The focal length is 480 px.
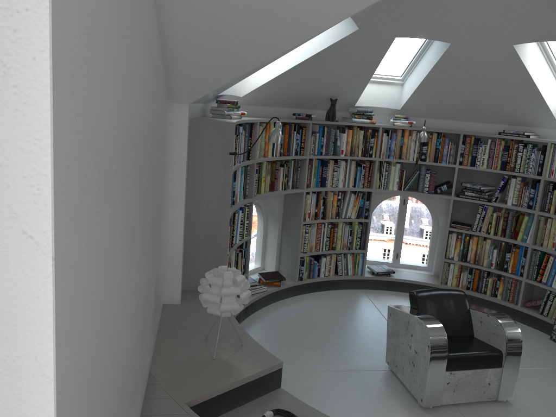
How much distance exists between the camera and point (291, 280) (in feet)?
18.7

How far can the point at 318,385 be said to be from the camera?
392 centimetres

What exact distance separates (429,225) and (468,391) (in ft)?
97.1

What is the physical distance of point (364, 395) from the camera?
383cm

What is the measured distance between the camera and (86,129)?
992 mm

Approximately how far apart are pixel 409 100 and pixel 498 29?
1.42m

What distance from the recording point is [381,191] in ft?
19.1

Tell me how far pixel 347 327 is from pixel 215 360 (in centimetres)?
241

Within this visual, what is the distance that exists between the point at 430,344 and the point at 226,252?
5.61 feet

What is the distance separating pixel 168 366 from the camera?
2781mm

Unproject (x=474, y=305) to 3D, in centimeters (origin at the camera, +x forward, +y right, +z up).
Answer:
(433, 177, -101)

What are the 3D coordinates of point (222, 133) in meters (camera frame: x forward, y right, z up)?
(3.66, -0.42, 0.46)

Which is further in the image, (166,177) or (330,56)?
(330,56)

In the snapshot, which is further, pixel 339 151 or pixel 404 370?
pixel 339 151

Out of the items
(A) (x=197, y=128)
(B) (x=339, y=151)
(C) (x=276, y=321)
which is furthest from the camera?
(B) (x=339, y=151)

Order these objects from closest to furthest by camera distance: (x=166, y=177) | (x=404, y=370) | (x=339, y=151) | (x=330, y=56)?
(x=166, y=177) < (x=404, y=370) < (x=330, y=56) < (x=339, y=151)

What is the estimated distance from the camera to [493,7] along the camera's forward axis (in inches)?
164

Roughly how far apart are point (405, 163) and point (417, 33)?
1883 mm

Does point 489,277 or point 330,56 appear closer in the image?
point 330,56

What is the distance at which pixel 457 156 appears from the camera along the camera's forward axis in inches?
221

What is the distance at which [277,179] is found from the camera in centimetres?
519

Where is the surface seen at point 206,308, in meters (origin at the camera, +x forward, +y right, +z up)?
(3.57, -0.53, -0.85)

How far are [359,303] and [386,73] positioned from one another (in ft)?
46.6
